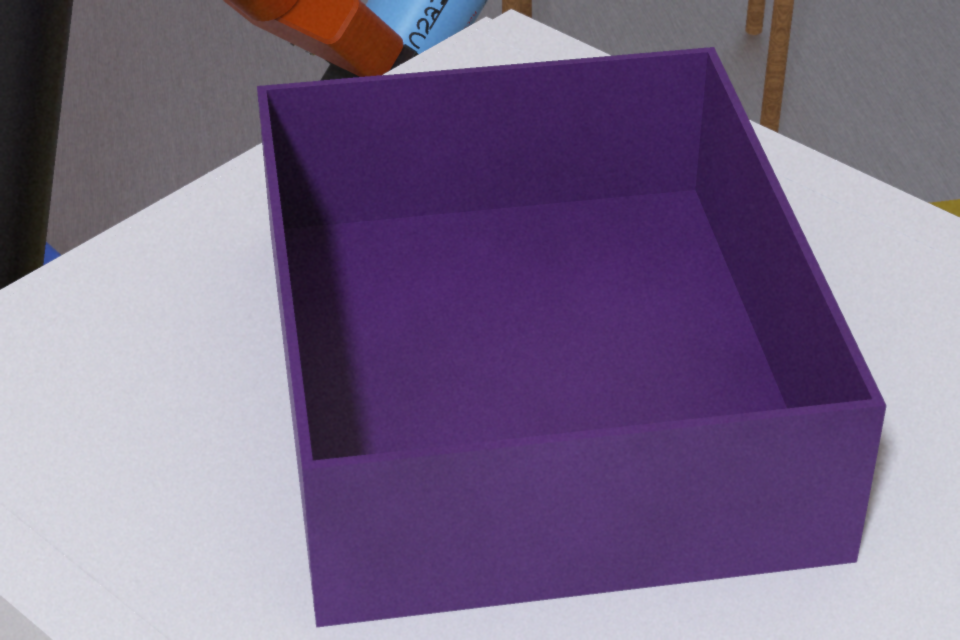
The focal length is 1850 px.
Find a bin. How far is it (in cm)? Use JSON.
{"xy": [549, 321], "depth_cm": 50.8}
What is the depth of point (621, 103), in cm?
53.1
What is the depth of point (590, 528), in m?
0.421
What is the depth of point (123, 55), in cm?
299.1
